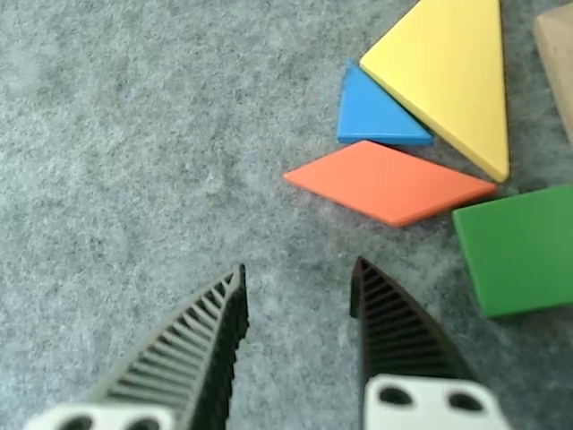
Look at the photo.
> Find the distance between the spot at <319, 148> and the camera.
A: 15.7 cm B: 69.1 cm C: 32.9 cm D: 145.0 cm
A
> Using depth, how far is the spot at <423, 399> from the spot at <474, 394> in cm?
0.9 cm.
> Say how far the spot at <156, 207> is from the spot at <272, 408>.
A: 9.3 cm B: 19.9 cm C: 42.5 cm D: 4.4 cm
A
